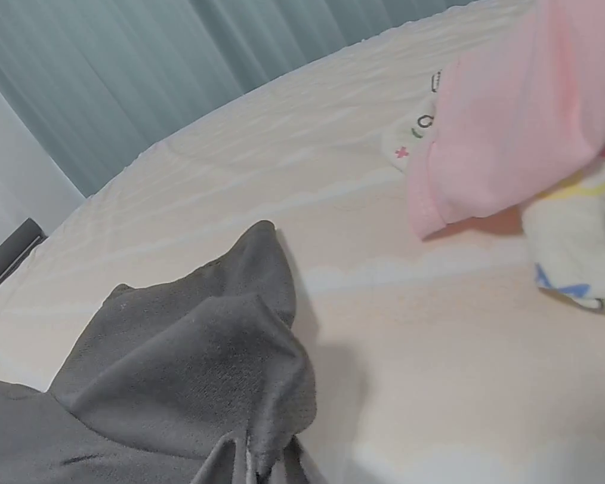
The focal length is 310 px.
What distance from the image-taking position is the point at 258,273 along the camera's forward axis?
13.8 centimetres

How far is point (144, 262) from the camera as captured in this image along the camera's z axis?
0.805 feet

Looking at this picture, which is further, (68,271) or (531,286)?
(68,271)

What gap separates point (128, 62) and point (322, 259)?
5.825ft

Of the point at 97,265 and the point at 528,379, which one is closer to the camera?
the point at 528,379

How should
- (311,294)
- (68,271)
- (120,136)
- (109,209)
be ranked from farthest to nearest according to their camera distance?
(120,136), (109,209), (68,271), (311,294)

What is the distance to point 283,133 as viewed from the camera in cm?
35.2

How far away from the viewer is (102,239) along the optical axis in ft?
1.28

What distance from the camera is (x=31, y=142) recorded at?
5.635ft

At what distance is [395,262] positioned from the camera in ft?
0.42

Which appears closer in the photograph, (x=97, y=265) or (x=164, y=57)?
(x=97, y=265)

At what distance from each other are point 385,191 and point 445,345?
97 millimetres

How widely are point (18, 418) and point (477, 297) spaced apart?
0.838ft

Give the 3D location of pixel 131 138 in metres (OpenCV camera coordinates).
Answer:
(-1.024, -0.662, 1.678)

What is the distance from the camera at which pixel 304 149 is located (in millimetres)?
277

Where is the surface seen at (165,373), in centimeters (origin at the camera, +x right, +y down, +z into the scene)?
(-4.5, 4.4, 9.0)

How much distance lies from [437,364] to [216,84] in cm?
156.2

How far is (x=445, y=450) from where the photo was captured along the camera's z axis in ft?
0.22

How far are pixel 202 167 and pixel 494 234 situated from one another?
0.38m

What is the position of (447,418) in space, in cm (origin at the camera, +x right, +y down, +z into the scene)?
(4.1, 4.6, 7.4)

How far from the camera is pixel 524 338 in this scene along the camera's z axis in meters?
0.08

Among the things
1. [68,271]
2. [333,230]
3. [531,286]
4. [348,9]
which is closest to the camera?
[531,286]

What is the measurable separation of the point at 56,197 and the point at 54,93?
0.80 m
